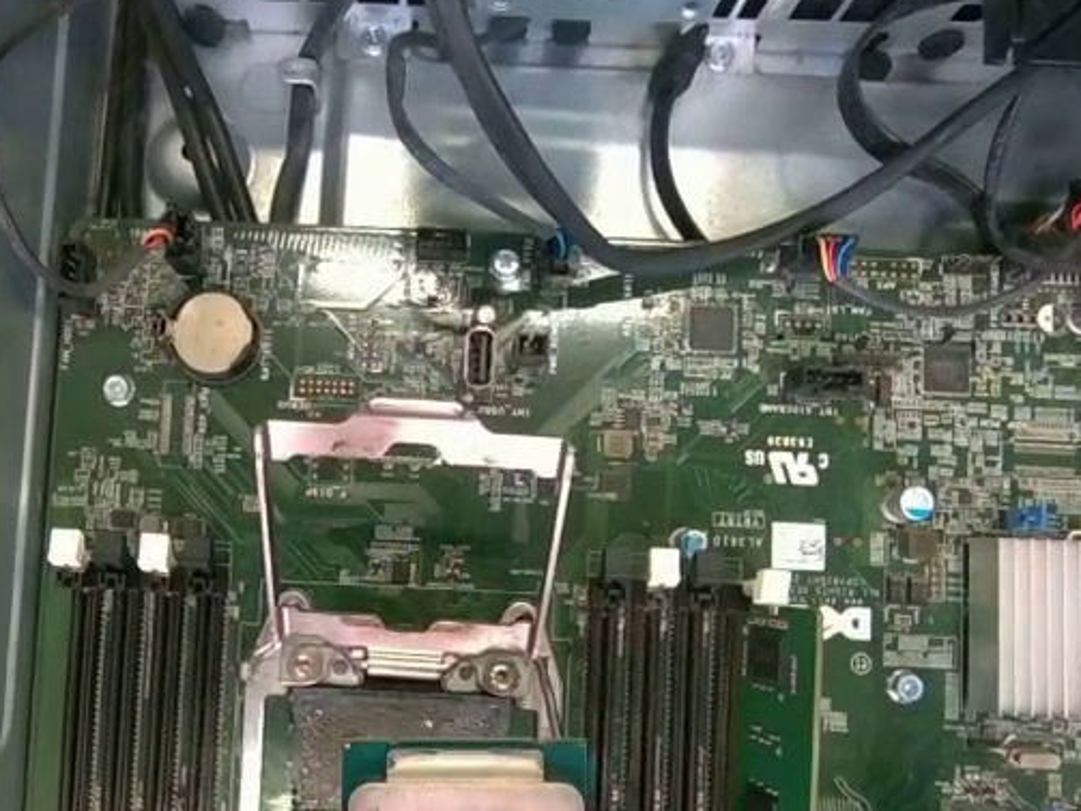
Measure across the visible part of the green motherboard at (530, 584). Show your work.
Physical size: about 22.4 cm
Edges: (44, 584), (972, 584)
Size in pixels = 972 - 44 = 928 px
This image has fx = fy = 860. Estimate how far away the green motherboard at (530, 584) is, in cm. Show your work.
Distance = focal length * physical size / size in pixels = 860 * 22.4 / 928 = 20.8 cm
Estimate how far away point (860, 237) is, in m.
0.22
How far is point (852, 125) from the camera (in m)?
0.20
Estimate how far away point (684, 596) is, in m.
0.20
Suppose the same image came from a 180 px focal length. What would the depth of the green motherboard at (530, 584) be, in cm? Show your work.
Distance = focal length * physical size / size in pixels = 180 * 22.4 / 928 = 4.3 cm
